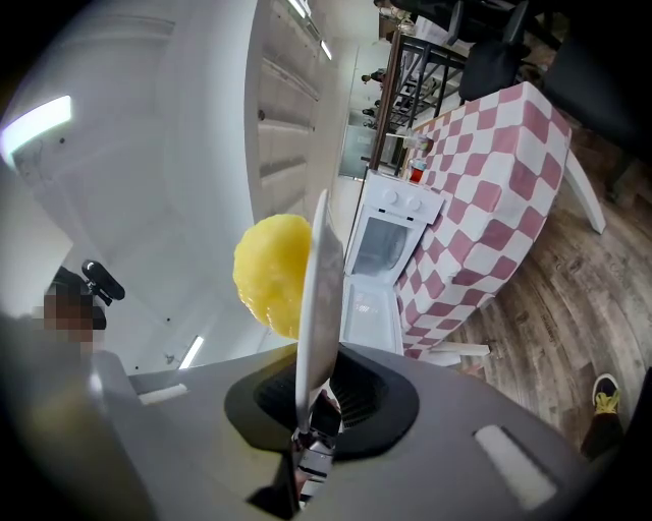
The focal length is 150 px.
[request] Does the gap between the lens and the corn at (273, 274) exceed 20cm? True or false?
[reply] false
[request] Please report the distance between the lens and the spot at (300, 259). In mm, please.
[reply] ~82mm
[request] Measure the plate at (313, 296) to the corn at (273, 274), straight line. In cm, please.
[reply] ~2.7cm
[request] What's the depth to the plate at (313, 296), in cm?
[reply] ~6.9cm
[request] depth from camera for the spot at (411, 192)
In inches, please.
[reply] ~15.7in
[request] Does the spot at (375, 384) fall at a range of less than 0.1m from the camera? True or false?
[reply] true
